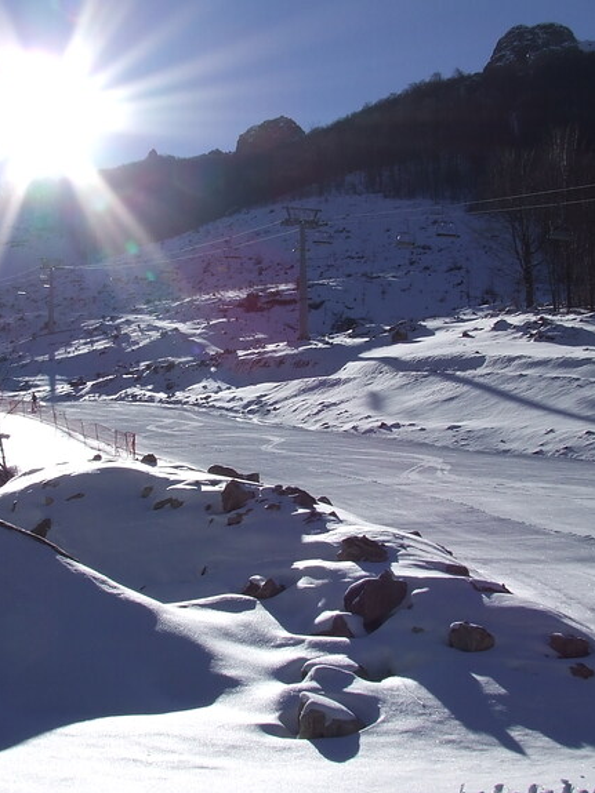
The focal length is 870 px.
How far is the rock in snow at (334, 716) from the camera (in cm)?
516.0
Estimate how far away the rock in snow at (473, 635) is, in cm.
630.9
